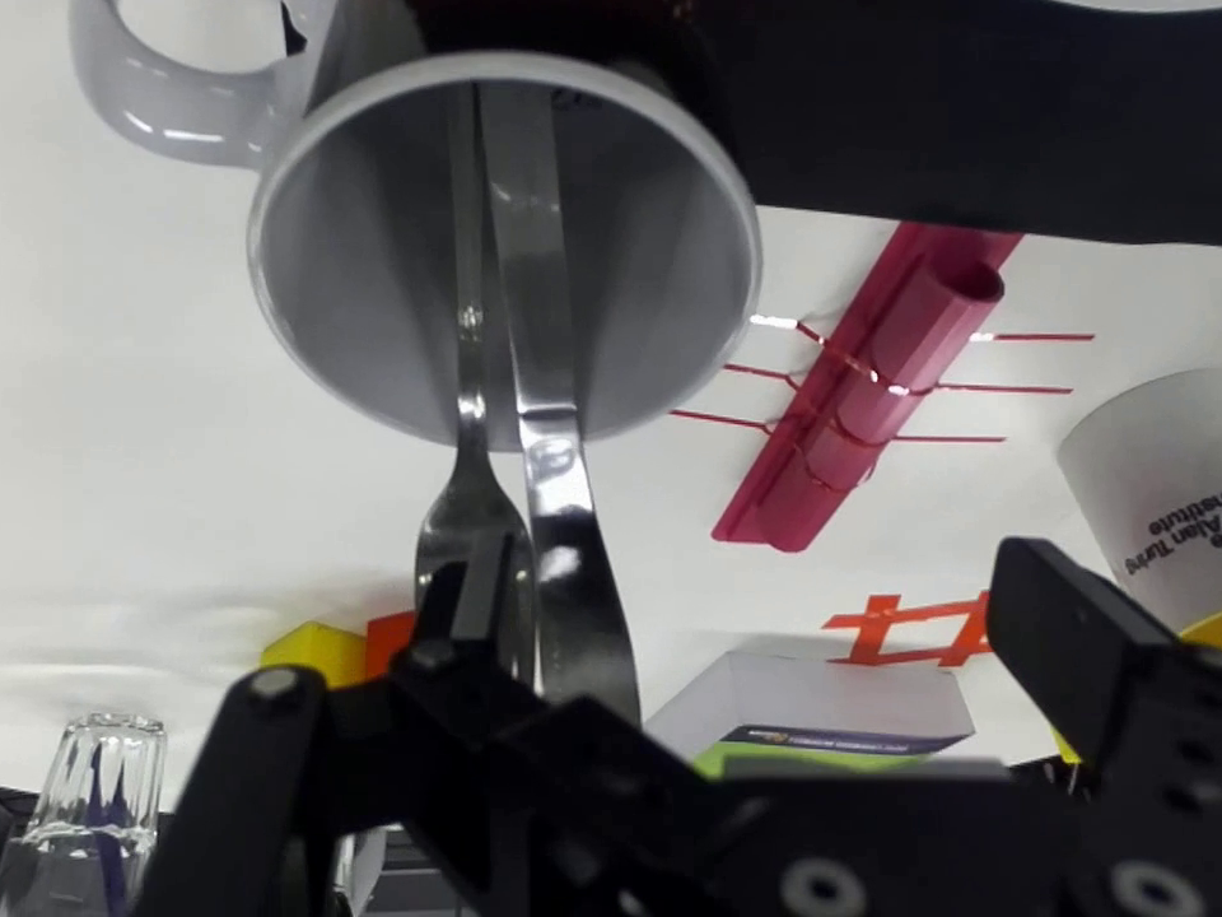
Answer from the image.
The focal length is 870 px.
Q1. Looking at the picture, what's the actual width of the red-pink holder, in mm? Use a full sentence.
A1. Measured across, the red-pink holder comes to 39 millimeters.

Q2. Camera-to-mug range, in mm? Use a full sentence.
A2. The depth of the mug is 166 millimeters.

